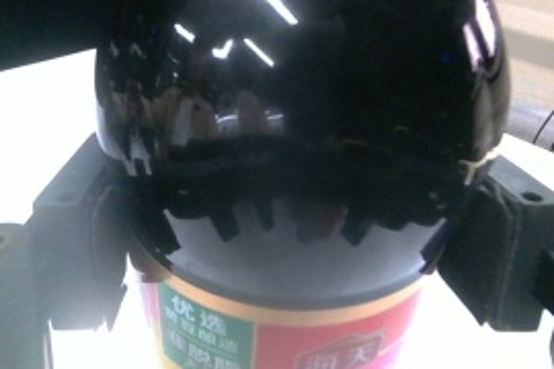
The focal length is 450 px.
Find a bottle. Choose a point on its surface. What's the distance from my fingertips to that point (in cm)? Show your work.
Where the fingertips would meet: at (270, 148), depth ≈ 11.2 cm
Bottle: at (304, 89), depth ≈ 5.3 cm
Forward = object depth − fingertip depth = 5.3 − 11.2 = -5.9 cm
Right of the fingertips ≈ -0.1 cm
Down from the fingertips ≈ -1.1 cm
Straight-line distance = √(forward² + right² + down²) = √((-5.9)² + (-0.1)² + (-1.1)²) = 6.0 cm
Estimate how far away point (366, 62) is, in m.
0.053
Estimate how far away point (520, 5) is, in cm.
117.4
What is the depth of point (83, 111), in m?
0.373
